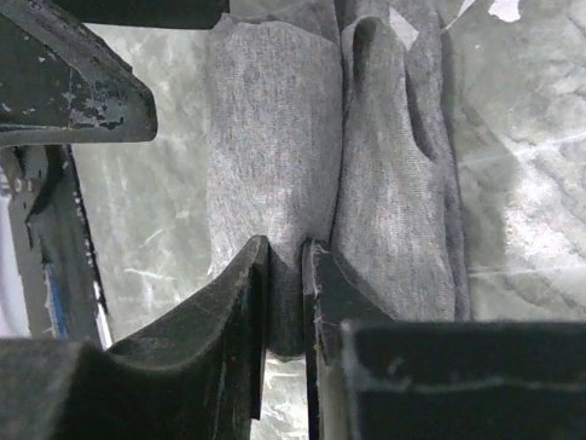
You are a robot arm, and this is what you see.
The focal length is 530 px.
Keeping the grey cloth at (332,160) where it is, which way must the white fleck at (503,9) be moved to reach it, right or left? Left.
is the grey cloth at (332,160) down or up from the white fleck in the frame Down.
